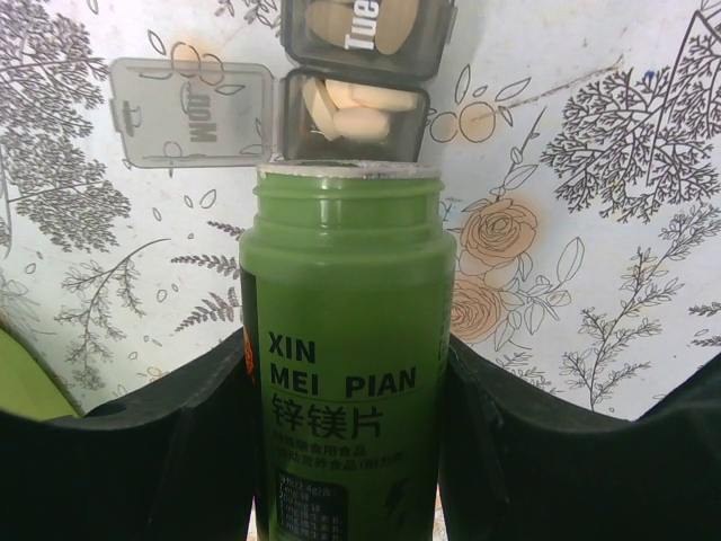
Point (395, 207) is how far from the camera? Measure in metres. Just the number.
0.083
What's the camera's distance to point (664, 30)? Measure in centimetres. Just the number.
11.7
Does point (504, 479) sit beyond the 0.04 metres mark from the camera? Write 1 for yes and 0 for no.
1
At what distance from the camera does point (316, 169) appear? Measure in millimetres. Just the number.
80
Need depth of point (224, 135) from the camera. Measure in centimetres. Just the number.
14.7
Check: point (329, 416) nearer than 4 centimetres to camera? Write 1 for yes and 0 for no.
0
